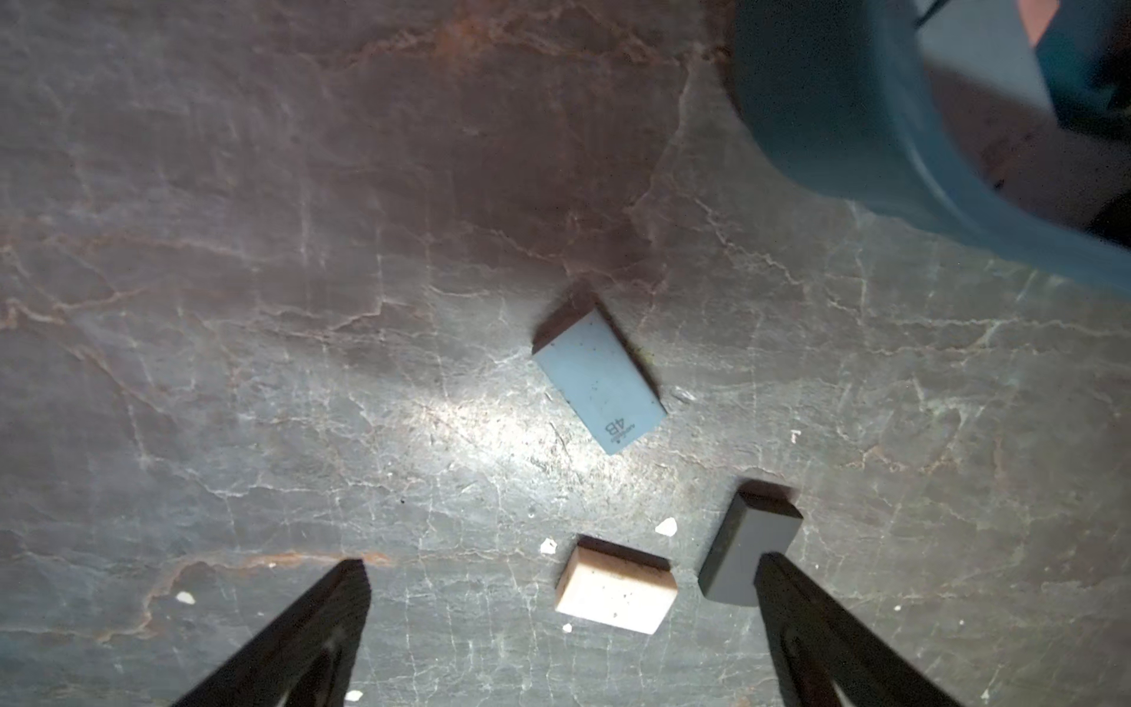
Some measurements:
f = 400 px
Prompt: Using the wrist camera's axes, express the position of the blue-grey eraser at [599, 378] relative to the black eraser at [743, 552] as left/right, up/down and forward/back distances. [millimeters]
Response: 59 mm to the left / 65 mm up / 28 mm back.

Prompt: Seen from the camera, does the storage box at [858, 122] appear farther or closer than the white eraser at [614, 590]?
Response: Closer.

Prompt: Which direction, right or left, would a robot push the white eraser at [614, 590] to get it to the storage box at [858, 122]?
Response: Right.

